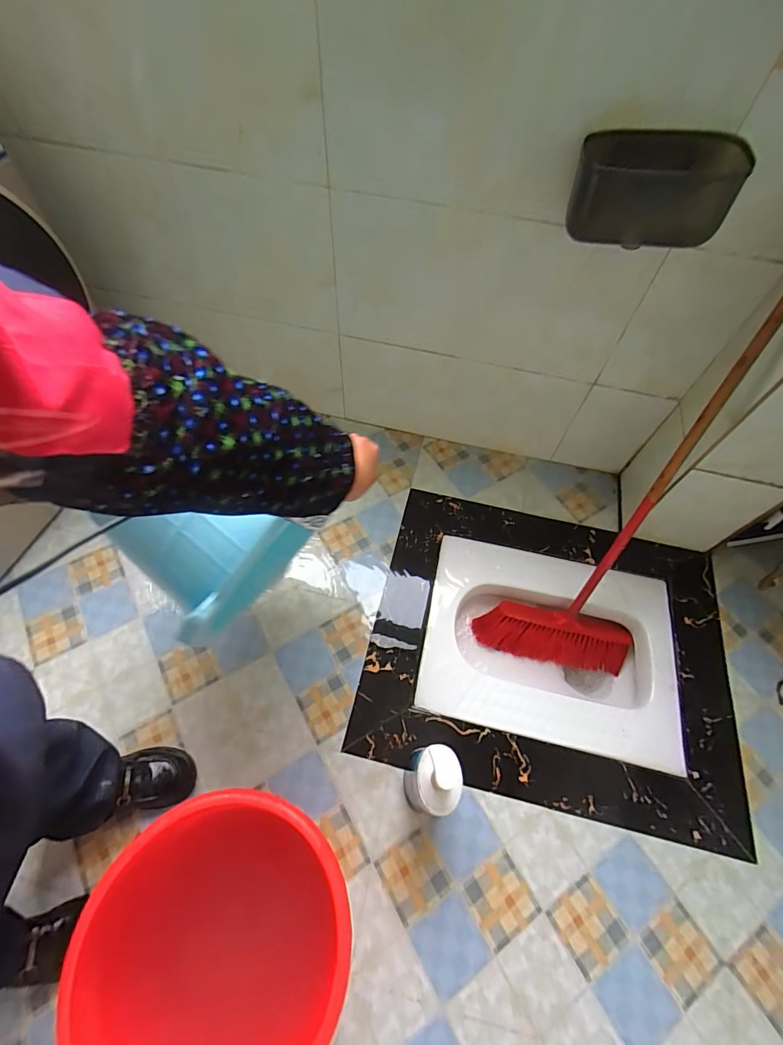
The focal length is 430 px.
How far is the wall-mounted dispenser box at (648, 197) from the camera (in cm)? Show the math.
Endpoints: (572, 185), (740, 191)
Actual span ≈ 23.5 cm
Span in pixels = √((740 - 572)² + (191 - 185)²) = 168 px
Distance from the camera = focal length · actual span / span in pixels = 430 · 23.5 / 168 = 60.1 cm
